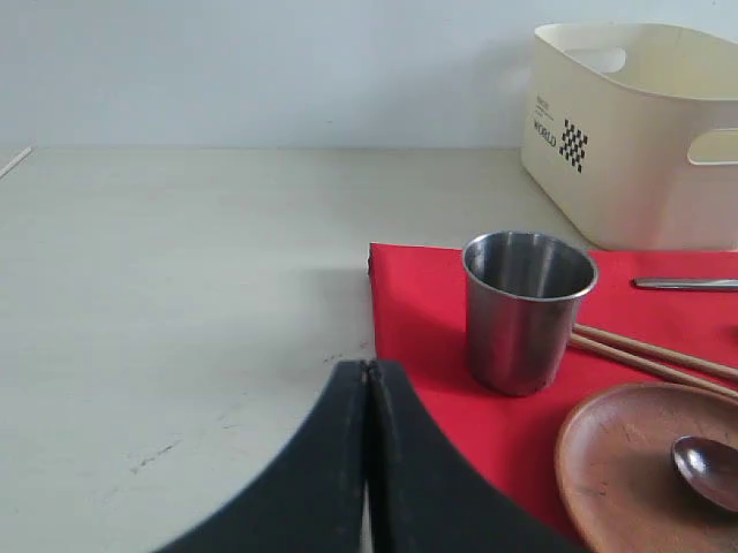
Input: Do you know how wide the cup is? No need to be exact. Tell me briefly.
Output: 0.06 m
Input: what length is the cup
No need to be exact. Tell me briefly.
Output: 0.10 m, roughly.
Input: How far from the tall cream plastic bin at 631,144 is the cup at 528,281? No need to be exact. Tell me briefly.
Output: Approximately 0.16 m.
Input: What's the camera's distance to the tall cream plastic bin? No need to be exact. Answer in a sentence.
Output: The depth is 0.43 m.
